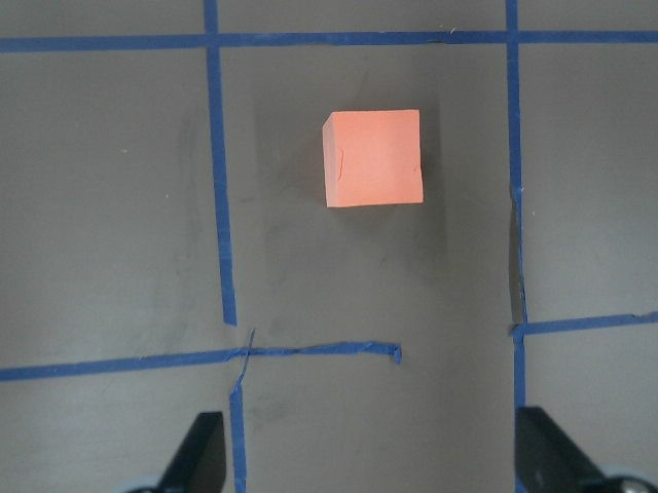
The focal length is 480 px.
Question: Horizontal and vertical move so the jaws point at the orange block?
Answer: That's 0.5 inches to the right and 4.2 inches up.

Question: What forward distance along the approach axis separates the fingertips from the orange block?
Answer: It's 6.5 inches.

